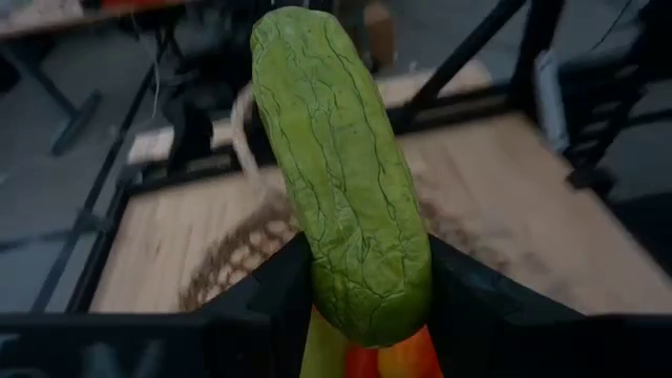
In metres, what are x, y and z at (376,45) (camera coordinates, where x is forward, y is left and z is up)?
(2.184, -0.244, 0.946)

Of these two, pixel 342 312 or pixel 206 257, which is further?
pixel 206 257

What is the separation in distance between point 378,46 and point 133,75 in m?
2.25

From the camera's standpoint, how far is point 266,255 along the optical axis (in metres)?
0.34

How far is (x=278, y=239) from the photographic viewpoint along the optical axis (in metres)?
0.33

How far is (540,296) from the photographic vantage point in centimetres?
6.6

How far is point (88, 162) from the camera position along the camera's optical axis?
2.26 meters

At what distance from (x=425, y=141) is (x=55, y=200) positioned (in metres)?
2.38

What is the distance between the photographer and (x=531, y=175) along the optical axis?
506 millimetres

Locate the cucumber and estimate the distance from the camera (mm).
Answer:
(347, 180), 91 mm

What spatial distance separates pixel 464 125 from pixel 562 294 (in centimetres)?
32.2

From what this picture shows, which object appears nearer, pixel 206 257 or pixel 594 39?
pixel 206 257

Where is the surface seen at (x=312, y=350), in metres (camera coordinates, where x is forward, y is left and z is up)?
(0.253, 0.020, -0.118)

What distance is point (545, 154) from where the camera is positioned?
1.745ft

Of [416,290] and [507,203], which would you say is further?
[507,203]

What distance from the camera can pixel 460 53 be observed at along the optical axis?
496mm

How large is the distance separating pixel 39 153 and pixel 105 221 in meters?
2.57

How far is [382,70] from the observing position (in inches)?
91.38
